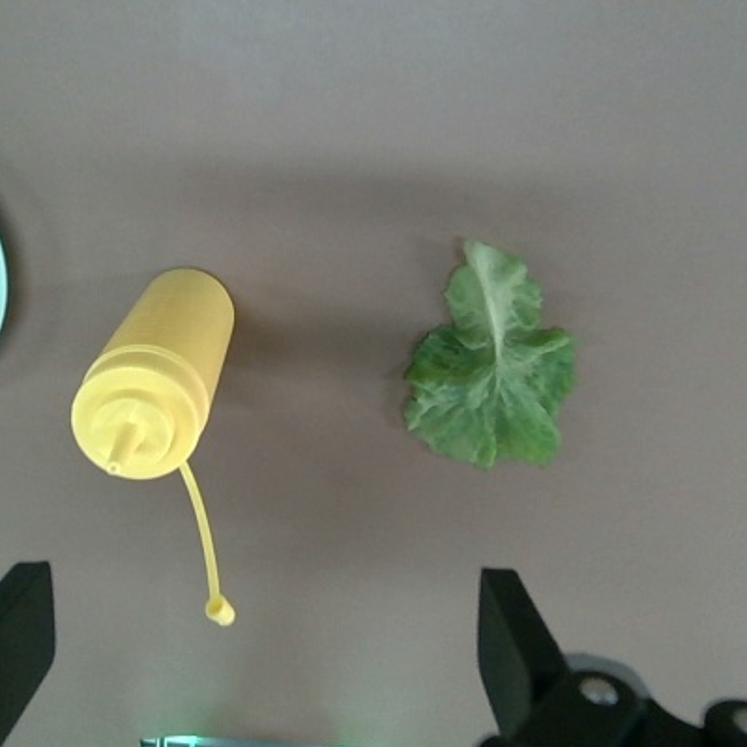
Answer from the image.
Input: Would the lettuce have to move rightward in the image to sit directly above or below the yellow squeeze bottle located at (143,401)?
Output: No.
Input: Which direction should the yellow squeeze bottle located at (143,401) be pushed, away from the camera or toward the camera, so it ends up the same distance from the lens as the lettuce?
Output: Away from the camera.
Input: If the lettuce were pushed sideways until it fit snugly against the yellow squeeze bottle located at (143,401), which way would it travel in the photo, right or left?
Output: Left.
Input: If two balls were rolled at equal speed straight from the camera, one to the lettuce and one to the yellow squeeze bottle located at (143,401), which object would be hit first, the yellow squeeze bottle located at (143,401) or the lettuce?
Output: The yellow squeeze bottle.
